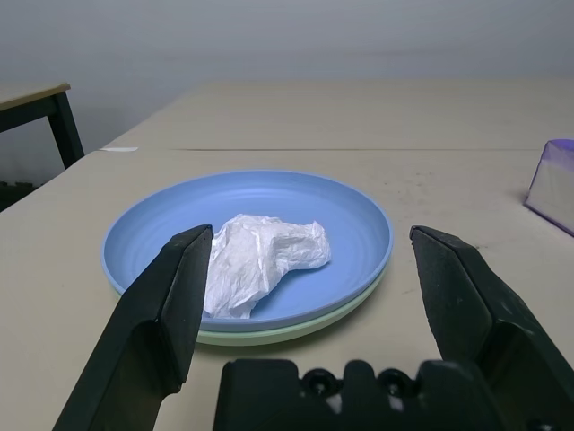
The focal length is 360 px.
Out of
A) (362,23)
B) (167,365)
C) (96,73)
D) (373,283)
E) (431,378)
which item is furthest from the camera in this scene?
(96,73)

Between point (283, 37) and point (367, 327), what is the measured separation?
45.13 inches

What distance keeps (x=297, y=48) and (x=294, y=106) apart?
1.764 feet

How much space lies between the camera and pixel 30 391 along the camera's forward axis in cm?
17.3

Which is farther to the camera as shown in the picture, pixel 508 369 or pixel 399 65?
pixel 399 65

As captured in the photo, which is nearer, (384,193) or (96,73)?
(384,193)

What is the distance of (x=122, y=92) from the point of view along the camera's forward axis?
1.34 metres

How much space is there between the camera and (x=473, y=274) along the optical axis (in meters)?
0.09

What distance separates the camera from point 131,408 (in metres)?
0.07

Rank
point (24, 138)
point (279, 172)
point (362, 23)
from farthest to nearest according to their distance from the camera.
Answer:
1. point (24, 138)
2. point (362, 23)
3. point (279, 172)

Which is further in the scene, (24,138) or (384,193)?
(24,138)

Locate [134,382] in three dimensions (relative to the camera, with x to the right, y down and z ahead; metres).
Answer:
(-0.032, 0.035, 0.073)

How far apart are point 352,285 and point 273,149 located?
32.1cm

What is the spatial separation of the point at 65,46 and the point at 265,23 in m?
0.75

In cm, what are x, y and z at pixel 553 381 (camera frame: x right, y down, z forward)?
(4.8, 3.0, 6.3)

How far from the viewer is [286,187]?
1.055ft

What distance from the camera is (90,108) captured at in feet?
4.62

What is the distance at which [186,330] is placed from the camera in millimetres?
94

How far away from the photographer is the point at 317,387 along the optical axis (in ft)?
0.20

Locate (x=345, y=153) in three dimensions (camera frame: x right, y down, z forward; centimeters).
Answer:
(7.7, -8.5, 47.1)

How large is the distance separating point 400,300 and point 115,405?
19.2cm

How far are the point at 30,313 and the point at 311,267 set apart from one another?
18.0 cm

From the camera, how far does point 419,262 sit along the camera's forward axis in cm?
11.3
